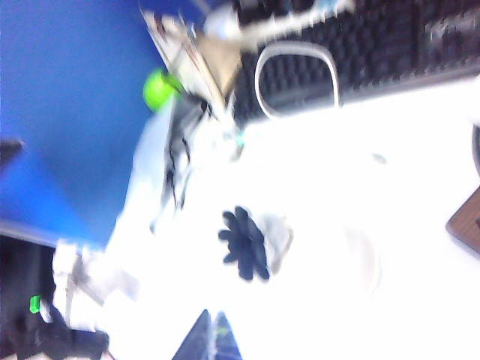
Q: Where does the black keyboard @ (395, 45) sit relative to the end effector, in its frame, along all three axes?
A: 175 millimeters to the right, then 7 millimeters up, then 356 millimeters forward
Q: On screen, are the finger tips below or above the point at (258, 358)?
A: above
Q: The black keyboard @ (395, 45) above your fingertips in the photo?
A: yes
